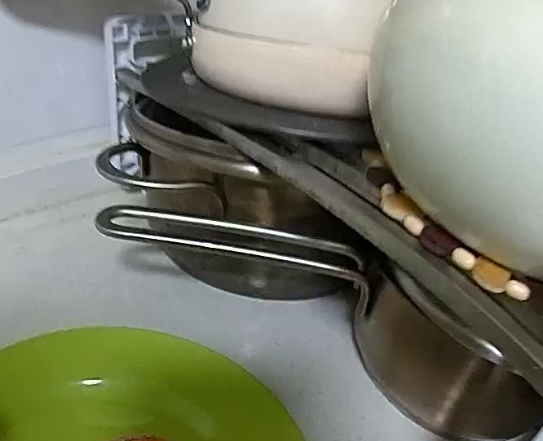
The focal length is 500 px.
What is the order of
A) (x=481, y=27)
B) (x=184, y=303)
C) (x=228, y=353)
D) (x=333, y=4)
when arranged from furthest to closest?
(x=184, y=303)
(x=228, y=353)
(x=333, y=4)
(x=481, y=27)

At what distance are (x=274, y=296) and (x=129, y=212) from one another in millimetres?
120

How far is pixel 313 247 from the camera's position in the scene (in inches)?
12.16

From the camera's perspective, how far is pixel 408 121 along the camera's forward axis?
0.19m

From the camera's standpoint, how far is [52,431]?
229 millimetres

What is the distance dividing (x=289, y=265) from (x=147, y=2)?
0.900 ft

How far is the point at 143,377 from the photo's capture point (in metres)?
0.26

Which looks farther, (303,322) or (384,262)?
(303,322)

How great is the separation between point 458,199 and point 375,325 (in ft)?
0.43

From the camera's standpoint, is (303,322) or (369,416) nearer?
(369,416)

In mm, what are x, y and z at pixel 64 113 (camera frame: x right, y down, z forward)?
(-175, -102, 415)

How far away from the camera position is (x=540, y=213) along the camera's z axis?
163 millimetres

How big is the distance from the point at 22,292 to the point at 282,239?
0.626ft

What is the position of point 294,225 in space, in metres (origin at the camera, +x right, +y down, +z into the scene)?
(0.015, 0.003, 0.317)

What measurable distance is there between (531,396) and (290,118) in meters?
0.20

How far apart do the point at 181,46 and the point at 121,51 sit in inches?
1.97

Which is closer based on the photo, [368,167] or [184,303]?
[368,167]

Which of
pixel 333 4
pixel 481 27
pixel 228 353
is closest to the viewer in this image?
pixel 481 27

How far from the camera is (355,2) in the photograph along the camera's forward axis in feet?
0.88

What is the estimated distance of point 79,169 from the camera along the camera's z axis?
0.43 metres

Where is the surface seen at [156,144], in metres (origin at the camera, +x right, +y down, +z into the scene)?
(-0.069, -0.049, 0.309)

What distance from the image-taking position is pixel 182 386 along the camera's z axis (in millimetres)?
262

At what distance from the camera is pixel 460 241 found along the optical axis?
0.662ft
